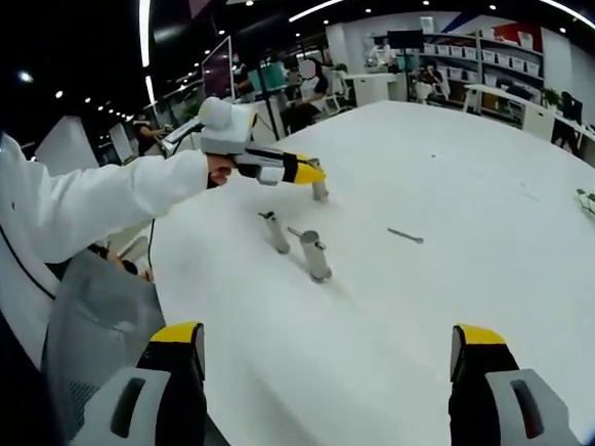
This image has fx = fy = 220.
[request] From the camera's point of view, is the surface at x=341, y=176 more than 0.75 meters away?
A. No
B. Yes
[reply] A. No
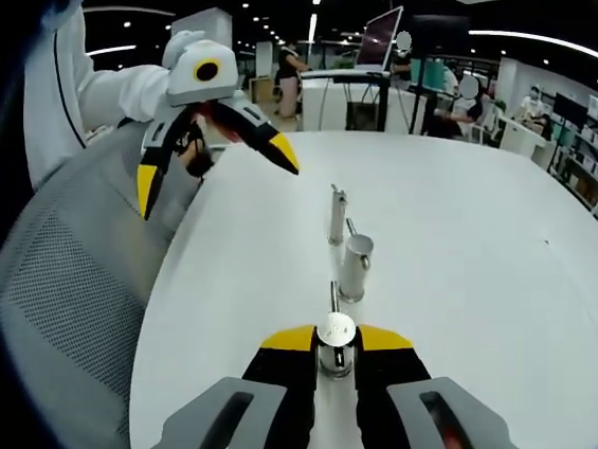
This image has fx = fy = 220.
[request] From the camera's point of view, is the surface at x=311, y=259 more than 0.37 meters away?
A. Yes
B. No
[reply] B. No
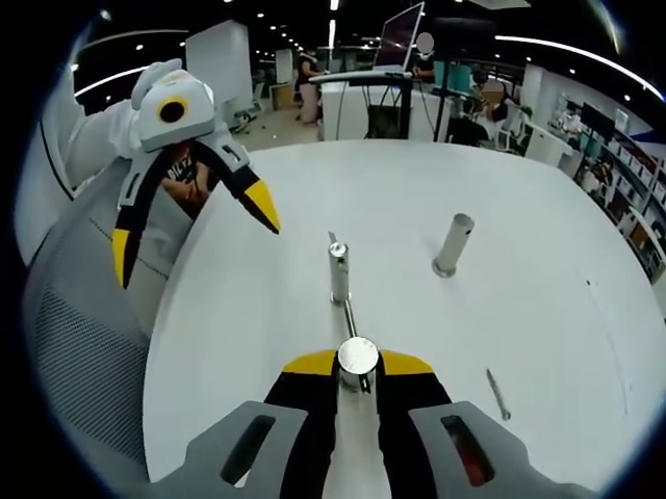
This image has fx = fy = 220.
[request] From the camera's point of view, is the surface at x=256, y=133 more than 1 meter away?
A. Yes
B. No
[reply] A. Yes
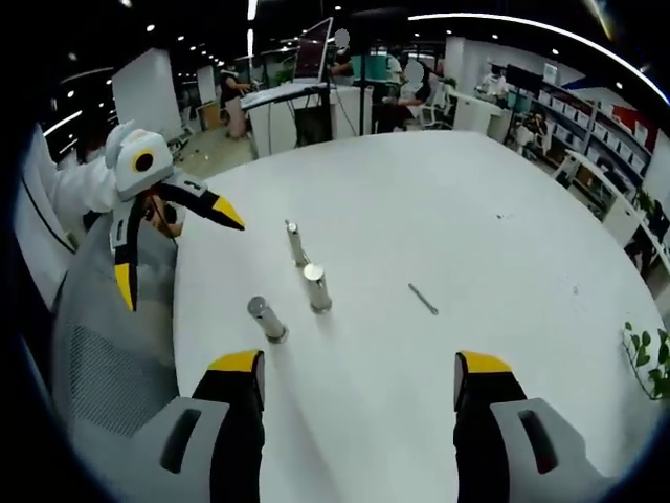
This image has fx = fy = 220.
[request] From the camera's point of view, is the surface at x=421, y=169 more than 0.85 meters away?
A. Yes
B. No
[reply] B. No
